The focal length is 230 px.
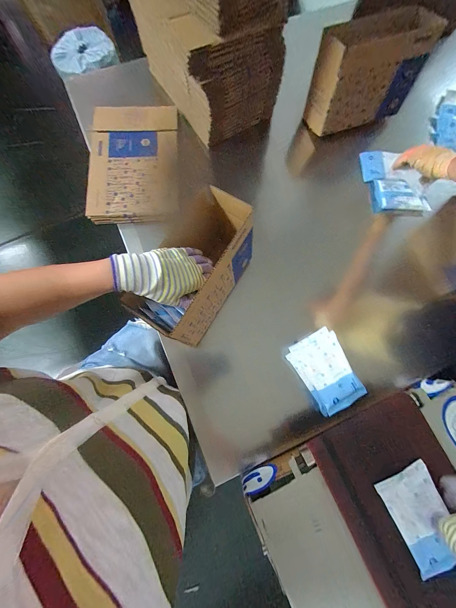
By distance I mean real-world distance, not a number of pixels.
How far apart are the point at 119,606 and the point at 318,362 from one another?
0.38 meters

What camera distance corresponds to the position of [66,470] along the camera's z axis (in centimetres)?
20.1

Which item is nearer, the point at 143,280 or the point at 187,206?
the point at 143,280

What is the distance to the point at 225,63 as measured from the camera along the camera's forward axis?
0.45 meters

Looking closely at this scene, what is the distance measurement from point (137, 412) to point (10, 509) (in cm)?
18.5

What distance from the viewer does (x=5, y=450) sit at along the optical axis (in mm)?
182

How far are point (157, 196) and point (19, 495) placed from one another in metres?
0.55

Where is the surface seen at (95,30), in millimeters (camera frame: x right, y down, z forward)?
(-622, -1278, 1064)

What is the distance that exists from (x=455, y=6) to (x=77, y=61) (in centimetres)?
165.3

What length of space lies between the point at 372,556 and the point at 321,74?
949 mm

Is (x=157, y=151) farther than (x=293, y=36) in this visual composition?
No

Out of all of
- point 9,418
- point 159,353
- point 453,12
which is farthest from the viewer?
point 453,12

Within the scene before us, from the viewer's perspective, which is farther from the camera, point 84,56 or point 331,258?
point 84,56

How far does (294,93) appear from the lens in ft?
3.24

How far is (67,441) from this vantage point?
21.8cm

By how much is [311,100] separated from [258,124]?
0.14 m

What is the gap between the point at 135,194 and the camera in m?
0.55

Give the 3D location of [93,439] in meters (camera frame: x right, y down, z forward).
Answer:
(-0.142, 0.143, 0.241)

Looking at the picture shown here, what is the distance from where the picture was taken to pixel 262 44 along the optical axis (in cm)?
45.9

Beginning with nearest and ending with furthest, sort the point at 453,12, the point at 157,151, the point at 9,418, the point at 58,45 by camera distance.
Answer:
the point at 9,418 → the point at 157,151 → the point at 453,12 → the point at 58,45

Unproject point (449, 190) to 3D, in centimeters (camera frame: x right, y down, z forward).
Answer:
(57.4, -29.5, 58.9)

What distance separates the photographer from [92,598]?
0.503 feet

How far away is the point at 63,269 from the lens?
305 mm
